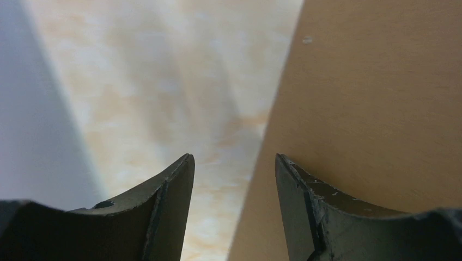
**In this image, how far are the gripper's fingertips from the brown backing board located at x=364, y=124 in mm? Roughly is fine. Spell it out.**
Seventy-eight millimetres.

